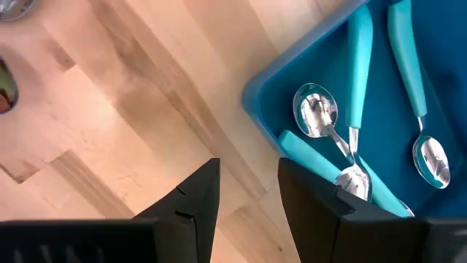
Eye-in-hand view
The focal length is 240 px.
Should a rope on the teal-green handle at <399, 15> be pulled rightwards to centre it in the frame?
no

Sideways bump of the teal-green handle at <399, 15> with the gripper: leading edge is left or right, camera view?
right

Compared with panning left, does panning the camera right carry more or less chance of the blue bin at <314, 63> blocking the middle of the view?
more

